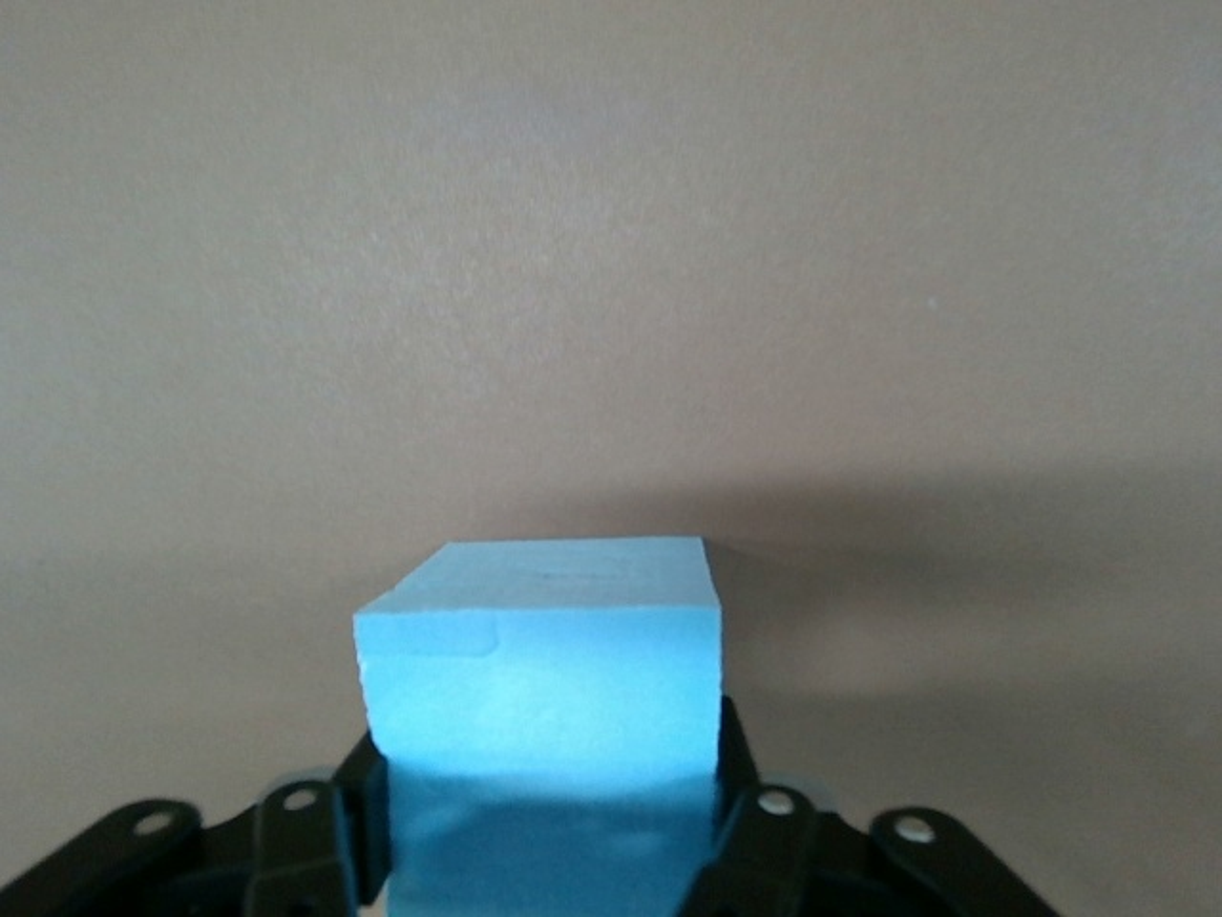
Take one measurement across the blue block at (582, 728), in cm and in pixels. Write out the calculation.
Real size ~ 5.9 cm
Edge pixels: (374, 735), (717, 725)
Size in pixels = sqrt((717 - 374)**2 + (735 - 725)**2) = 343 px
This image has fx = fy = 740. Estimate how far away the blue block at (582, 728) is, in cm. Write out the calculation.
Distance = focal length * real size / size in pixels = 740 * 5.9 / 343 = 12.7 cm
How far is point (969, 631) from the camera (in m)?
0.174
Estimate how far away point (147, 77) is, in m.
0.179
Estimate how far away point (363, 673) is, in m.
0.124
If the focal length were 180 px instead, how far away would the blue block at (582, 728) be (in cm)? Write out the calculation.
Distance = focal length * real size / size in pixels = 180 * 5.9 / 343 = 3.1 cm
